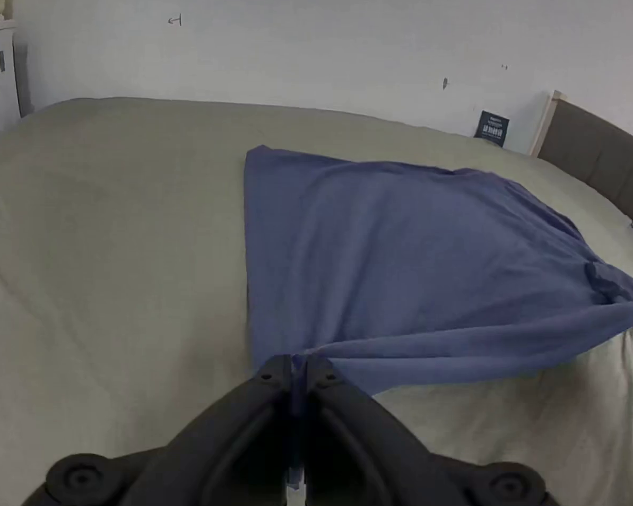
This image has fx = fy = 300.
<question>Please report the distance between the lens and the spot at x=305, y=279. (Unit: inches) No need to be exact. Return JSON.</question>
<answer>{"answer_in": 11}</answer>
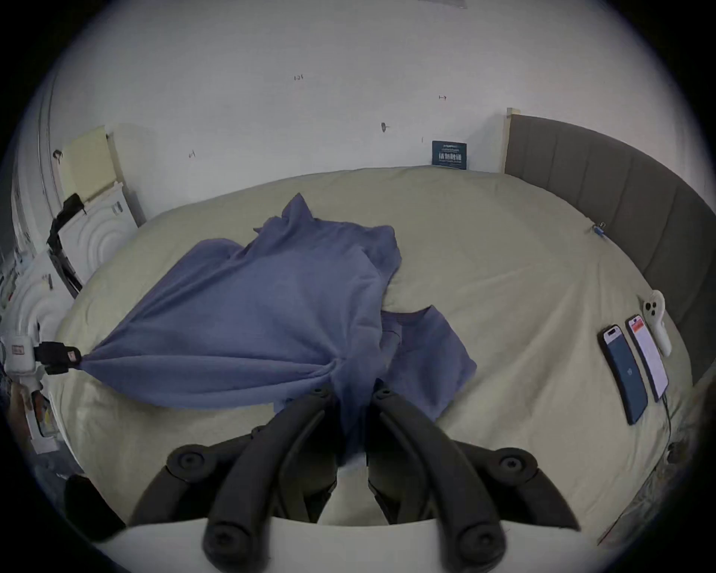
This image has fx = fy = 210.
<question>Please report the distance between the lens and the spot at x=245, y=198. (Unit: inches) No need to be exact. Return JSON.</question>
<answer>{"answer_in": 26}</answer>
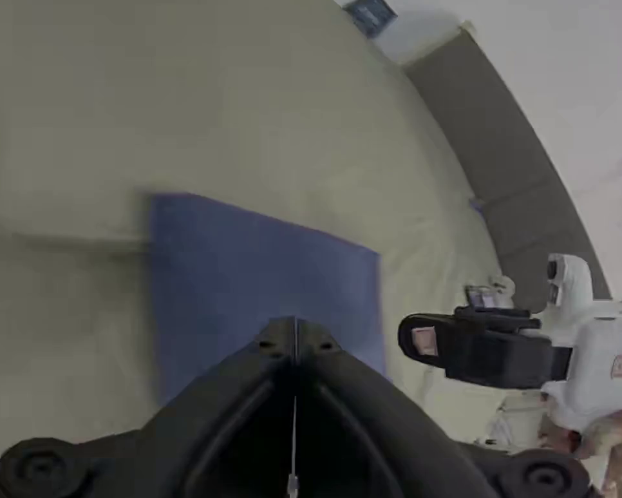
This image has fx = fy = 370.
<question>Please report the distance between the lens and the spot at x=25, y=40. (Unit: inches) No need to be exact. Return JSON.</question>
<answer>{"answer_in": 6}</answer>
